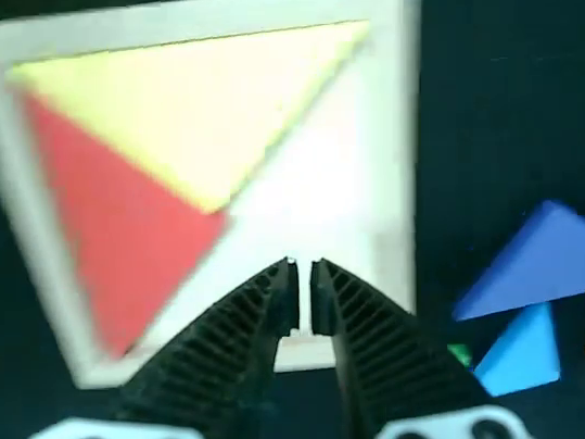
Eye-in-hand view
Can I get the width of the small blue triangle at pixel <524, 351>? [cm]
~2.7cm
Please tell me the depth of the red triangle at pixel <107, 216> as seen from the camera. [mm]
~158mm
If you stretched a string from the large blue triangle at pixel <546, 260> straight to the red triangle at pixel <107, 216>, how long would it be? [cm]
~14.2cm
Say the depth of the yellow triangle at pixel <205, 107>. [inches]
~5.5in
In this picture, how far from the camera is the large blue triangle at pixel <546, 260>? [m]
~0.161m
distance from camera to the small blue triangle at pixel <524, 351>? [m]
~0.176m
